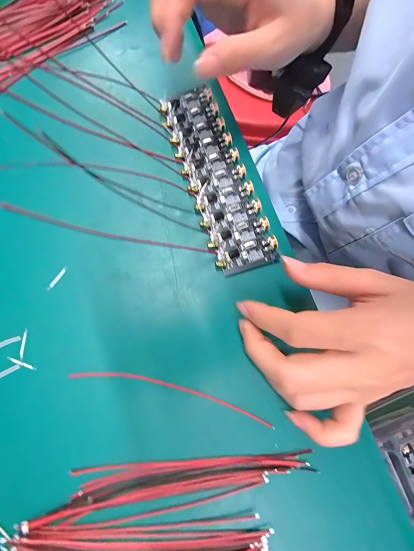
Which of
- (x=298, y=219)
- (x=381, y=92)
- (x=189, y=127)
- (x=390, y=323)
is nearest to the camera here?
(x=390, y=323)

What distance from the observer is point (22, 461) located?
0.165 meters

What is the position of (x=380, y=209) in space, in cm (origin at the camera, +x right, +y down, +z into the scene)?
(12.3, -4.7, 20.2)

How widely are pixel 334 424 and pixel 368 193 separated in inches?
6.16

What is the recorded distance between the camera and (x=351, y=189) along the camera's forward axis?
217 mm

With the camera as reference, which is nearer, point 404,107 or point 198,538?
point 198,538

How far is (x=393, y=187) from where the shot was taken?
190 millimetres

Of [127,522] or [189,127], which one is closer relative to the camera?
[127,522]

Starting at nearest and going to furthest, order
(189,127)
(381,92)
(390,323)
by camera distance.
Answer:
(390,323), (381,92), (189,127)

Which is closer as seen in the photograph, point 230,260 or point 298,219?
point 230,260

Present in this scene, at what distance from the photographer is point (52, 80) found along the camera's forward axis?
0.823ft

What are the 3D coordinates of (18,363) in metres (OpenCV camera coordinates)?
(-0.119, 0.056, 0.180)

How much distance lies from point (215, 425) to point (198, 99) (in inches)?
9.81

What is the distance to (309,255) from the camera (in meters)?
0.332

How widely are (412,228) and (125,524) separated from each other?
248 millimetres

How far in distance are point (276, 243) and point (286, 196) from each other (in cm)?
15.4

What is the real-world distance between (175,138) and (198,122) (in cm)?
2.3

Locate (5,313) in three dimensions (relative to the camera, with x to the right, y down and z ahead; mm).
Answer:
(-136, 25, 191)

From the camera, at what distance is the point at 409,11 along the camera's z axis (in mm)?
170

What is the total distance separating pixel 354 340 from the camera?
0.140 metres

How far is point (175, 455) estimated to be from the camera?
0.169 meters

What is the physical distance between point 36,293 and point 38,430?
0.278 ft

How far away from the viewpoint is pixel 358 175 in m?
0.209
